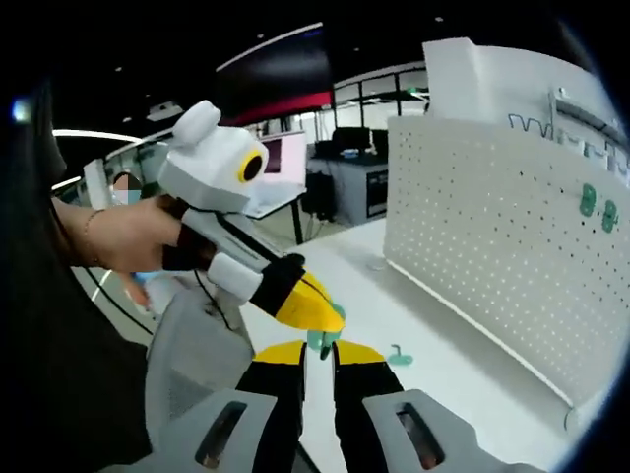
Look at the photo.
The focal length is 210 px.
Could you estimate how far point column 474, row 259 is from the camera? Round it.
30 cm
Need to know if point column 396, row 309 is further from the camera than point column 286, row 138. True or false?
false
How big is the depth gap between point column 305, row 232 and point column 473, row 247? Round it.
226 cm
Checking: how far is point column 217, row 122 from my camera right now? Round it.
12 cm
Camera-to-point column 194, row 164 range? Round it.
11 cm
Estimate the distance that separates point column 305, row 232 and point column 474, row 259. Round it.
231 cm
